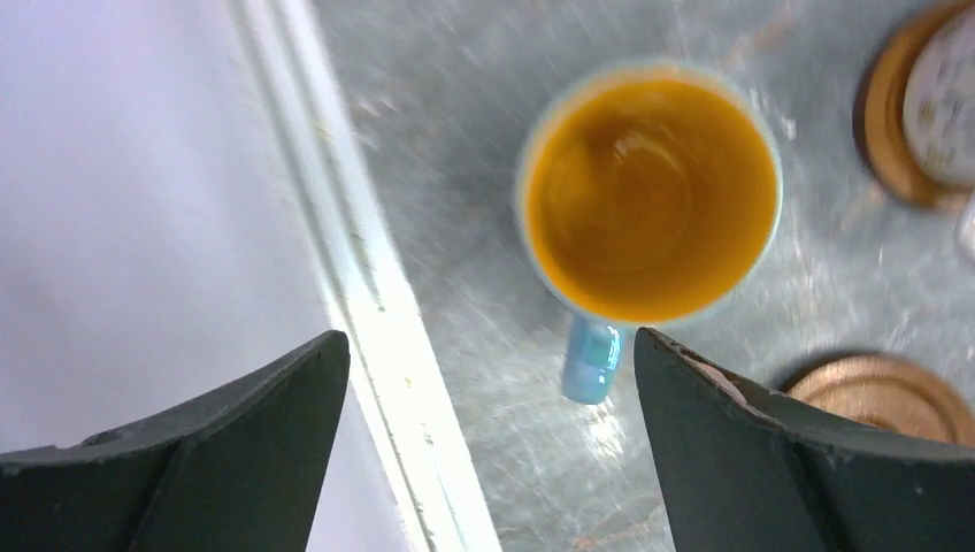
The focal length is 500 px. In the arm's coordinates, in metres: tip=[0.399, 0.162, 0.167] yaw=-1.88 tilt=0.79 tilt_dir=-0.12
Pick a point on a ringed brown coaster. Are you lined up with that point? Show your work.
Ringed brown coaster: at (875, 390)
Spot straight below the gripper: (537, 281)
Error right in the image ≈ 0.185 m
Error up in the image ≈ -0.057 m
Image right, in the arm's axes = (cos(yaw), sin(yaw)) = (cos(-1.88), sin(-1.88)) = (-0.304, -0.953)
Image up, in the arm's axes = (-sin(yaw), cos(yaw)) = (0.953, -0.304)
Move = error right × image right + error up × image up = 0.185 × (-0.304, -0.953) + (-0.057) × (0.953, -0.304) = (-0.111, -0.159) m
Goal = tip + move = (0.399, 0.162) + (-0.111, -0.159) = (0.288, 0.003) m
Length of the move = √((-0.111)² + (-0.159)²) = 0.194 m
Lined up (within 0.02 m)? 0.194 ≥ 0.02, so no
